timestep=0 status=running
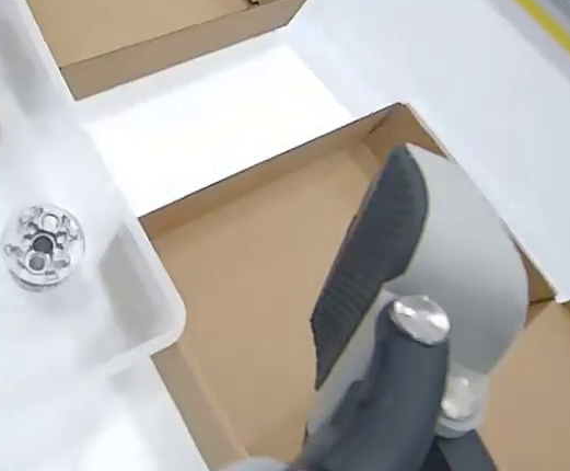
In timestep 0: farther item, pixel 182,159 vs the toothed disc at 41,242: Pixel 182,159
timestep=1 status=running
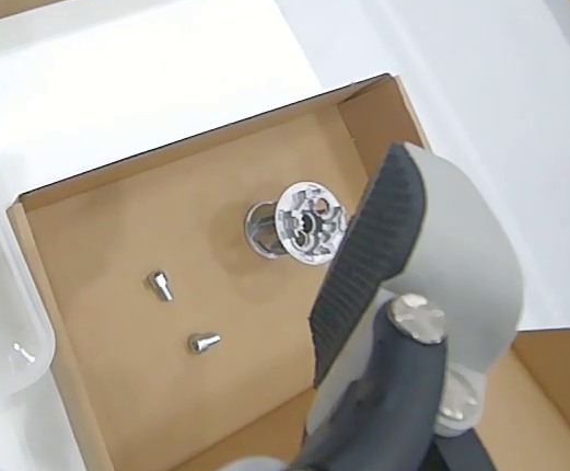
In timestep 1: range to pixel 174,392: 38.8 centimetres
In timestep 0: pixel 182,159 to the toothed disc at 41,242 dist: 15.6 centimetres
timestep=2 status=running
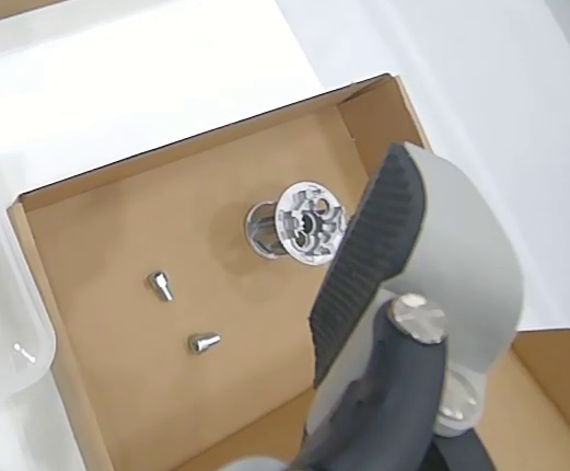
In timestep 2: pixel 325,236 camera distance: 40.2 centimetres
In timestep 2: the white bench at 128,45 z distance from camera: 38.1 centimetres
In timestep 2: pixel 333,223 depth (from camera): 40.5 centimetres
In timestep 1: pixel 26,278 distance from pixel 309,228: 20.1 centimetres
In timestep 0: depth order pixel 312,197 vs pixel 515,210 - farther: Pixel 515,210
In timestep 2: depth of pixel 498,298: 9.5 centimetres
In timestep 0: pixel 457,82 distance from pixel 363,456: 174.9 centimetres
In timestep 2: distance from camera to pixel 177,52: 40.5 centimetres
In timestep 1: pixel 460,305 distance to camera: 9.4 centimetres
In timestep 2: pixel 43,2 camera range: 33.6 centimetres
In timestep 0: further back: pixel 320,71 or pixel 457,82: Pixel 457,82
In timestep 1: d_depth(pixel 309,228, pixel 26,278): 13.4 centimetres
